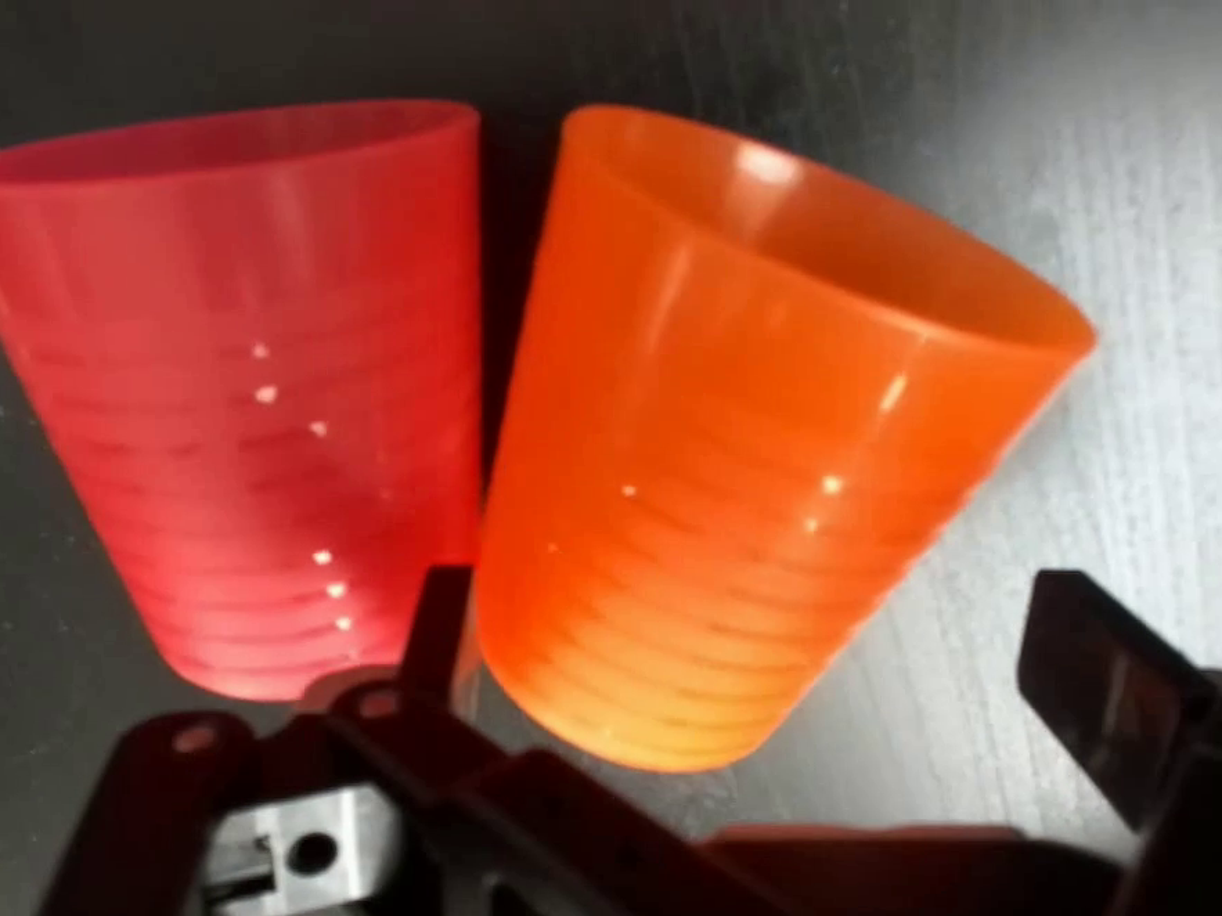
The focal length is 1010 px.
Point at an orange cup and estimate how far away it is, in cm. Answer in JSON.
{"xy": [797, 357], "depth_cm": 11.2}
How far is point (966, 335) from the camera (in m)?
0.110
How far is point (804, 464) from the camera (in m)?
0.118
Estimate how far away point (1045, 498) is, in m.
0.190
